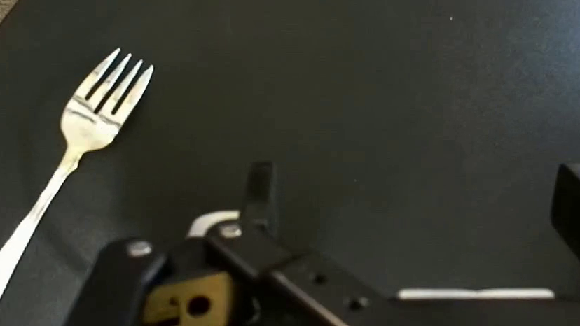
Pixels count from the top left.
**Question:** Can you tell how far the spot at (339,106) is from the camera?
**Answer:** about 300 mm

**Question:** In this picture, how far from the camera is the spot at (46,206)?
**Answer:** about 265 mm

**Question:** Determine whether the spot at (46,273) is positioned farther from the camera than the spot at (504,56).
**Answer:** nope

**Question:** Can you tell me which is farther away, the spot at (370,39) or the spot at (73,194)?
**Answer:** the spot at (370,39)

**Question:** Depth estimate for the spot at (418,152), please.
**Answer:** about 305 mm

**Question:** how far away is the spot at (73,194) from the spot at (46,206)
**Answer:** about 13 mm

